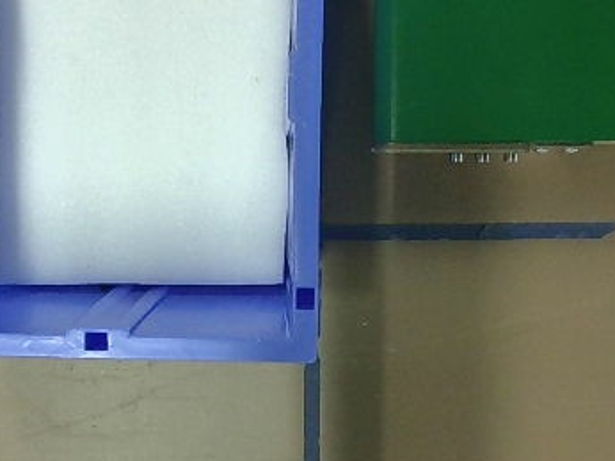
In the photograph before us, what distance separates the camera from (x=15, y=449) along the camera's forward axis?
0.512 meters

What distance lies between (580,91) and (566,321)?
0.501 feet

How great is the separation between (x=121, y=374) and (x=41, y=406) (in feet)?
0.183

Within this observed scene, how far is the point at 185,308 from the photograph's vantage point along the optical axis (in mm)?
439

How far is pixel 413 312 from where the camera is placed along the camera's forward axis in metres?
0.511

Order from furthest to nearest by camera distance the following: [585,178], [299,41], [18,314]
[585,178] → [18,314] → [299,41]

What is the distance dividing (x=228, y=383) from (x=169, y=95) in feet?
0.596

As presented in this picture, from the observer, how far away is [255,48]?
0.460 m

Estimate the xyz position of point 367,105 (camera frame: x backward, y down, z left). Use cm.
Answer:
(-50.0, -7.5, -3.5)

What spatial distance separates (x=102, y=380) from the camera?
0.510 metres

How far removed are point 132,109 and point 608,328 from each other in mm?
314

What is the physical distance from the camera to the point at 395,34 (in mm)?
425

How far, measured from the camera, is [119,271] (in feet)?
1.532

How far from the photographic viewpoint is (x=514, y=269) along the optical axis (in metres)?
0.510

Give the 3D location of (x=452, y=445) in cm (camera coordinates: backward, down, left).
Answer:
(-51.7, 13.4, -9.0)

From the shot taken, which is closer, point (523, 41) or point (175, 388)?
point (523, 41)

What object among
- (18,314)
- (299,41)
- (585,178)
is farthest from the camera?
(585,178)

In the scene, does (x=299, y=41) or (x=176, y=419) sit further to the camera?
(x=176, y=419)

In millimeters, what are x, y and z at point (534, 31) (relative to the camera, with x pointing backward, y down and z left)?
(-426, -100, -114)

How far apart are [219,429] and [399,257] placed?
0.156 metres

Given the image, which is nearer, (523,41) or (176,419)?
(523,41)

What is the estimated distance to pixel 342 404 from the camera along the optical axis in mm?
514

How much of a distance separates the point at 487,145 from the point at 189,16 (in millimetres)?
178
